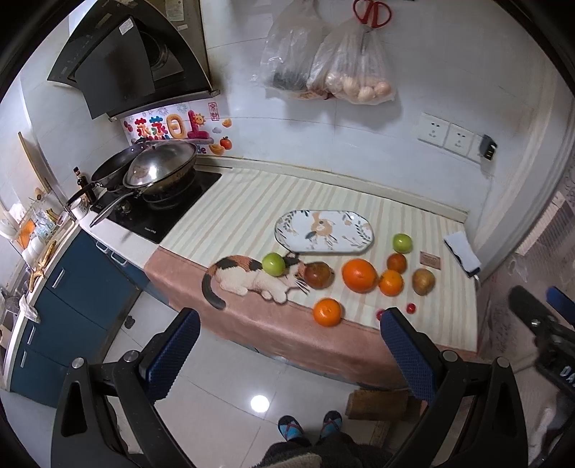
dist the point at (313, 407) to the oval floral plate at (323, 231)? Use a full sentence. The actual distance between the point at (313, 407) and the oval floral plate at (323, 231) is close to 931 mm.
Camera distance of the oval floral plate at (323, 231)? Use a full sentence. The camera sees the oval floral plate at (323, 231) at a depth of 629 mm.
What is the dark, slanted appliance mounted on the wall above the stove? It is a range hood.
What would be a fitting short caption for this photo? Robot gripper above a kitchen table with fruit
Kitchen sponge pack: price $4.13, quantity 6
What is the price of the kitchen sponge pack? $4.13
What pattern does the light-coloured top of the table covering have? Stripes
